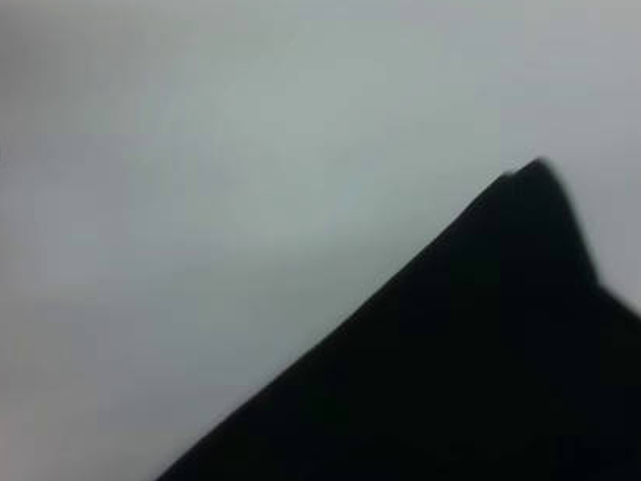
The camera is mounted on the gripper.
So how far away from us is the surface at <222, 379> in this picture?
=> 0.293 meters or so.
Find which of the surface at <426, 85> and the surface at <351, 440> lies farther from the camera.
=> the surface at <426, 85>
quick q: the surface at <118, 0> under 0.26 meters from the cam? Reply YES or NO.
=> NO
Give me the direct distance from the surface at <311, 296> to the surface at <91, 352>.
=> Somewhere around 0.073 meters.
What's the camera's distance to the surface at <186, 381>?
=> I'd say 0.292 meters.
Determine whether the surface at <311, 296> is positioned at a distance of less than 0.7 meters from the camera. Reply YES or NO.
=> YES
